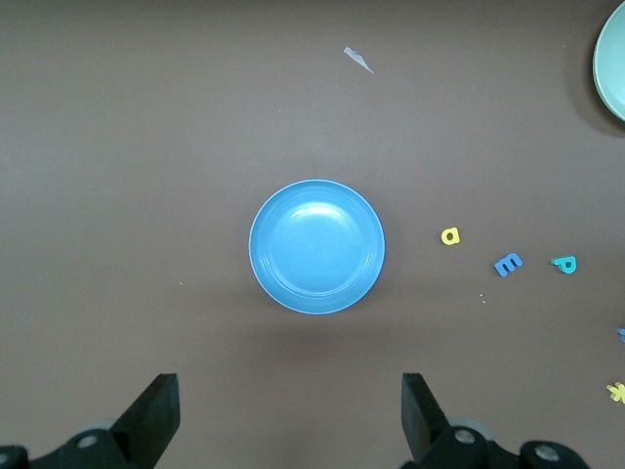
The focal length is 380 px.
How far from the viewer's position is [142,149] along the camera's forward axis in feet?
1.87

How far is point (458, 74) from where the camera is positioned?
547mm

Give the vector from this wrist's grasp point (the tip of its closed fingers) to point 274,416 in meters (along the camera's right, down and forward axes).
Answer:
(-0.055, 0.222, 0.438)

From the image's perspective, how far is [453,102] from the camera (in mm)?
550

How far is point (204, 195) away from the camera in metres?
0.57

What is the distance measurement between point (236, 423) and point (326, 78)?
0.55 meters

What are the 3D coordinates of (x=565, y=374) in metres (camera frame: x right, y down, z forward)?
(0.388, 0.211, 0.581)

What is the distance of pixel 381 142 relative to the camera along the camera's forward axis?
559mm

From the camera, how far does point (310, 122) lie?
1.838 ft

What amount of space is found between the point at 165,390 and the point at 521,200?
0.57 meters

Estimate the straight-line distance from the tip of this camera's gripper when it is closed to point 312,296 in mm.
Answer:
407

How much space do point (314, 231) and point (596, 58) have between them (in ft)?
1.48

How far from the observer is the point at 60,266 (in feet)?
1.94

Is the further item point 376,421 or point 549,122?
point 376,421

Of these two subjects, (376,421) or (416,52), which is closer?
(416,52)

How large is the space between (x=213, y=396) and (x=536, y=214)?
573mm

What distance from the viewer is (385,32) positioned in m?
0.55

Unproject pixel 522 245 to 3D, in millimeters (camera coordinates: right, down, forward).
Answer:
(312, 10, 566)

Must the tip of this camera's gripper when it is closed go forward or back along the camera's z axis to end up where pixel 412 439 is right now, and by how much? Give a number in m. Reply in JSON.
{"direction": "back", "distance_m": 0.035}

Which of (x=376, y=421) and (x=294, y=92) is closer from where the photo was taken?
(x=294, y=92)

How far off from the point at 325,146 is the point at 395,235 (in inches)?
6.72

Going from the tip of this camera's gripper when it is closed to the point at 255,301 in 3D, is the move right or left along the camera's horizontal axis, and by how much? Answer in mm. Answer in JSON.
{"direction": "left", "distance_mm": 83}

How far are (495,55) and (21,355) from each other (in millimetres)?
866

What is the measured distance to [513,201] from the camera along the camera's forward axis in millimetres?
560

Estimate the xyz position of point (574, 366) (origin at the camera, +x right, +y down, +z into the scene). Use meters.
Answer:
(0.401, 0.198, 0.580)
